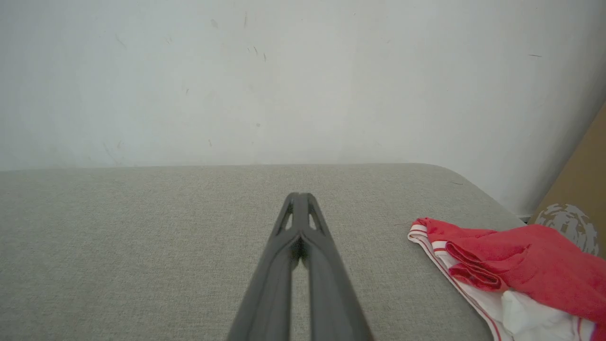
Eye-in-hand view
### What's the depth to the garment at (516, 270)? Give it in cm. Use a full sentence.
The garment at (516, 270) has a depth from the camera of 19.9cm.

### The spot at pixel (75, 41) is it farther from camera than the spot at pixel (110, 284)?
Yes.

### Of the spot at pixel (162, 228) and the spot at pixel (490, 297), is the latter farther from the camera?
No.

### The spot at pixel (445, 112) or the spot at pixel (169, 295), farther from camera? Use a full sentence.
In terms of distance to the camera, between the spot at pixel (445, 112) and the spot at pixel (169, 295) the larger belongs to the spot at pixel (445, 112).

